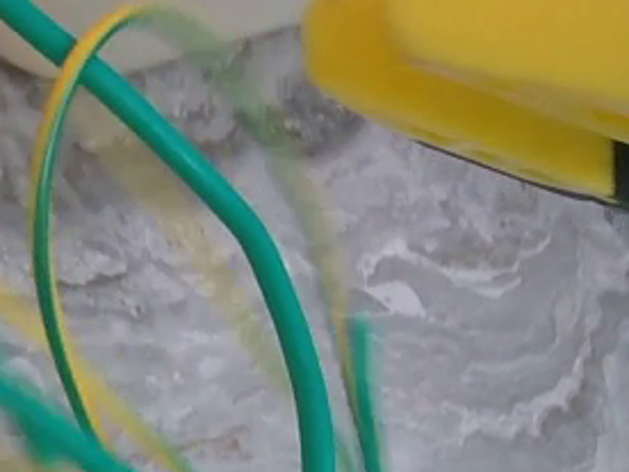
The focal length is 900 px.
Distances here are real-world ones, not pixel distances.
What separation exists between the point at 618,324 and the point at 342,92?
1.402 ft

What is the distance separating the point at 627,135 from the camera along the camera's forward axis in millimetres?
106

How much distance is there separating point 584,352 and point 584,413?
0.043 m

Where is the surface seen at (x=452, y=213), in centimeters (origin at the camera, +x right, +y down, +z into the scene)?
(7.6, -1.2, 50.4)

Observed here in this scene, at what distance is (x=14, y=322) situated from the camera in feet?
1.017

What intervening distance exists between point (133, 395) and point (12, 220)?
3.19 inches

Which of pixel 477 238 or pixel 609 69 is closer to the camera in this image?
pixel 609 69

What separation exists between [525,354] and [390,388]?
0.105 metres

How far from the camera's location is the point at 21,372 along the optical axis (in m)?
0.301

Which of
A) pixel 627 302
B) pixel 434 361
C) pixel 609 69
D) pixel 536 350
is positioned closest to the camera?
pixel 609 69

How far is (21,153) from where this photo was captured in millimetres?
355

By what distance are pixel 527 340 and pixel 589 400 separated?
0.153 feet

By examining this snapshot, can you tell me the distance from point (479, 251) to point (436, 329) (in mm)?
76

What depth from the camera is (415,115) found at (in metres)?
0.159

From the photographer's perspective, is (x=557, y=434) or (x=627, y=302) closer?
(x=557, y=434)

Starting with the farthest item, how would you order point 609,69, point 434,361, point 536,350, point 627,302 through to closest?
point 627,302, point 536,350, point 434,361, point 609,69

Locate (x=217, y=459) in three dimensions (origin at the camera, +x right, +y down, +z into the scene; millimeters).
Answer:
(-36, 83, 326)

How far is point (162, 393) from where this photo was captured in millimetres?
329

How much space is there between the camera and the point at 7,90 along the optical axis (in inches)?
14.55

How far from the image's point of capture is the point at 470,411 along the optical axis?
420mm

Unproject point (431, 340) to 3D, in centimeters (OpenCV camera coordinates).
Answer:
(5.7, 5.1, 43.4)

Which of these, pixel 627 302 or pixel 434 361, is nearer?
pixel 434 361

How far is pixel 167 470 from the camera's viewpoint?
31.1 centimetres
